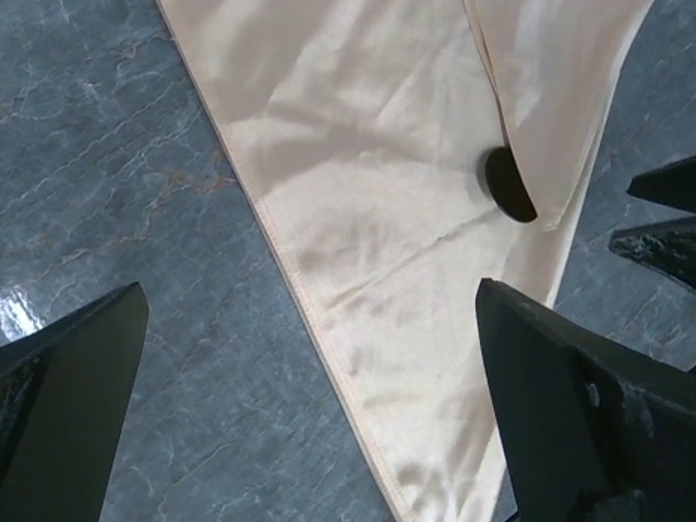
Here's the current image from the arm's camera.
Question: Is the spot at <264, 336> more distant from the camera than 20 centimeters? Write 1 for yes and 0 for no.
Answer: 1

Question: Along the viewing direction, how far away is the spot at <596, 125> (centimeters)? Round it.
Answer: roughly 41 centimeters

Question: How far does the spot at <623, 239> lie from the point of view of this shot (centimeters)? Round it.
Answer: roughly 31 centimeters

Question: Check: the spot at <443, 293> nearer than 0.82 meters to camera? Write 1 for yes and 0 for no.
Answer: 1

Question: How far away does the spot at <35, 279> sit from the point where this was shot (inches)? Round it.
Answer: roughly 12 inches

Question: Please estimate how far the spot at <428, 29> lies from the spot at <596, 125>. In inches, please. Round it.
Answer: roughly 6 inches

